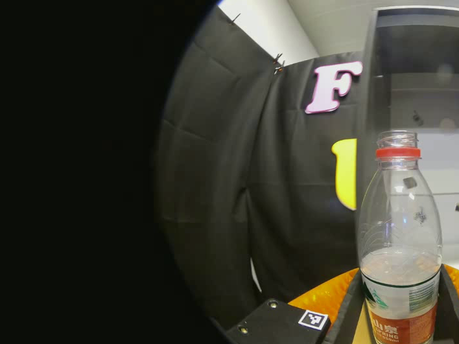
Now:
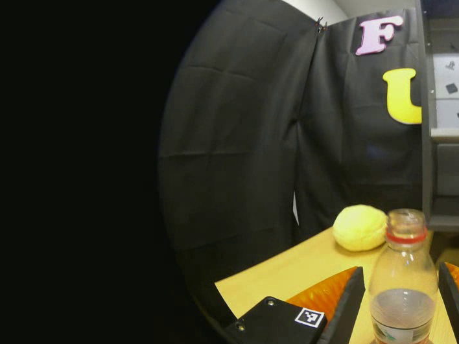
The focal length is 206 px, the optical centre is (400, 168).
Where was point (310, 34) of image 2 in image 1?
[264, 77]
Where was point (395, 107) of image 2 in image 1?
[344, 190]
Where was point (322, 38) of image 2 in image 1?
[275, 84]
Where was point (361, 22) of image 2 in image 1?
[317, 67]
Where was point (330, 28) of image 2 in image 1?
[286, 70]
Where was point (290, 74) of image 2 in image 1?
[238, 132]
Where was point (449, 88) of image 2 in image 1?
[407, 182]
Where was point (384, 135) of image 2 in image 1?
[332, 223]
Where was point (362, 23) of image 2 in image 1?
[318, 69]
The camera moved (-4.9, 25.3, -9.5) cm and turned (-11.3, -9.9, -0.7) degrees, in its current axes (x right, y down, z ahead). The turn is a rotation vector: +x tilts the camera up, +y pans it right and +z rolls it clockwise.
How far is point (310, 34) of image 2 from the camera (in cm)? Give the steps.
Match in image 1: (264, 77)
Lens distortion: too large to triangulate
Estimated depth: about 109.3 cm
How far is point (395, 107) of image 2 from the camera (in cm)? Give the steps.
Match in image 1: (344, 190)
Lens distortion: too large to triangulate
Estimated depth: about 92.7 cm
